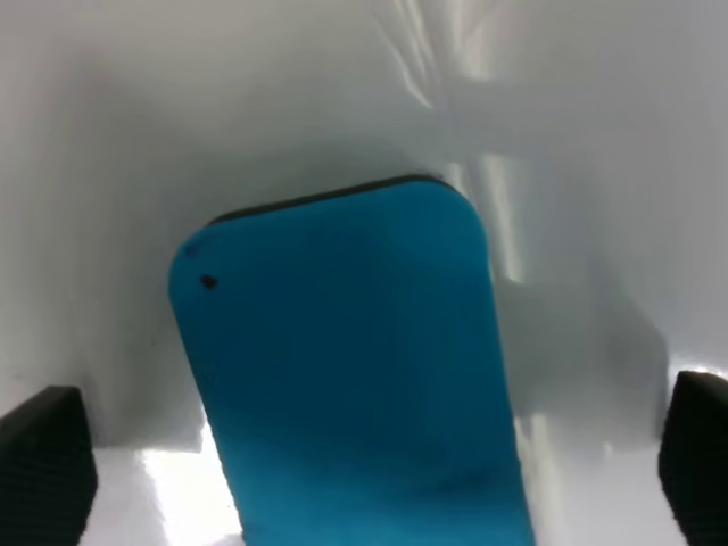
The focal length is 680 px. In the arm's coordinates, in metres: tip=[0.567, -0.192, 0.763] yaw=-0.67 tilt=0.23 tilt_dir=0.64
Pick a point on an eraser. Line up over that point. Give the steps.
Eraser: pixel (342, 364)
Spot straight below the gripper: (388, 453)
Error right in the picture ≈ -0.008 m
Error up in the picture ≈ 0.018 m
Picture right, in the arm's axes = (cos(yaw), sin(yaw)) = (cos(-0.67), sin(-0.67)) = (0.784, -0.621)
Picture up, in the arm's axes = (-sin(yaw), cos(yaw)) = (0.621, 0.784)
Move = error right × picture right + error up × picture up = -0.008 × (0.784, -0.621) + 0.018 × (0.621, 0.784) = (0.005, 0.019) m
New position = tip + move = (0.567, -0.192) + (0.005, 0.019) = (0.572, -0.173) m
Length of the move = √(0.005² + 0.019²) = 0.01965 m
Already lined up (within 0.02 m)? 0.01965 < 0.02, so yes
